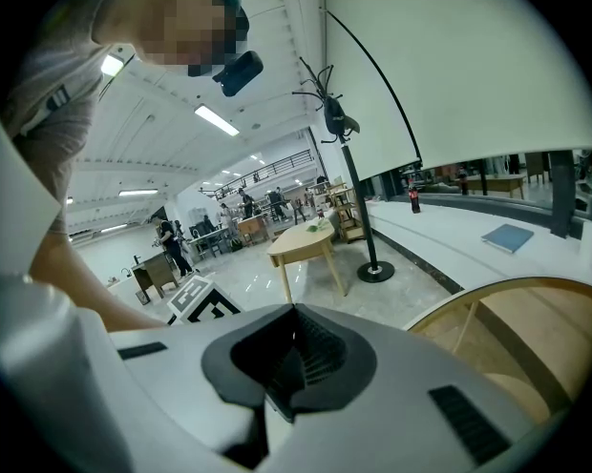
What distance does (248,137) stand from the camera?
3.336 metres

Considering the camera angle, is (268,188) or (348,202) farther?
(268,188)

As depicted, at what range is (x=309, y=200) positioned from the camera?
414.2cm

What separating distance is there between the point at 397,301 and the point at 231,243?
13.990ft

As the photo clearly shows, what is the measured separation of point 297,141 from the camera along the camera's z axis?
3815 mm

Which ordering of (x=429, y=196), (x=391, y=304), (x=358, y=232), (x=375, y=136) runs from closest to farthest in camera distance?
(x=391, y=304)
(x=429, y=196)
(x=375, y=136)
(x=358, y=232)

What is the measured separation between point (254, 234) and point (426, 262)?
3.949 m

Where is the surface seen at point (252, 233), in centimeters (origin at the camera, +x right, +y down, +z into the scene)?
(-121.8, -9.3, 395.0)

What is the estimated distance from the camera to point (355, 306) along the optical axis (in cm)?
81.0

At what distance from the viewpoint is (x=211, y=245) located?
14.443 feet

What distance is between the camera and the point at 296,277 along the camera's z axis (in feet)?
4.796

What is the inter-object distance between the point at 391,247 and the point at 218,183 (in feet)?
16.200

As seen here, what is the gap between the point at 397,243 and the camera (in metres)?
1.169

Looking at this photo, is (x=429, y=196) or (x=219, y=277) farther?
(x=219, y=277)

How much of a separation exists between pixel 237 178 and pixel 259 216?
5.081ft

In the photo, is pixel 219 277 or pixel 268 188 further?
pixel 268 188

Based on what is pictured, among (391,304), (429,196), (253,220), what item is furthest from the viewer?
(253,220)

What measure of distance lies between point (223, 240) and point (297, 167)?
317.6 cm

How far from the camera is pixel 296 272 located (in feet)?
5.136

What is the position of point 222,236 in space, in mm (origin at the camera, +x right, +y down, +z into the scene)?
(-2323, 18, 4251)

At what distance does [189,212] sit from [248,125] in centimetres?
336.5

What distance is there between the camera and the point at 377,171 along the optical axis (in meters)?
1.480

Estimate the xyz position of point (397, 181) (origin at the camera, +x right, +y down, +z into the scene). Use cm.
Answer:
(123.3, -66.4, 147.5)
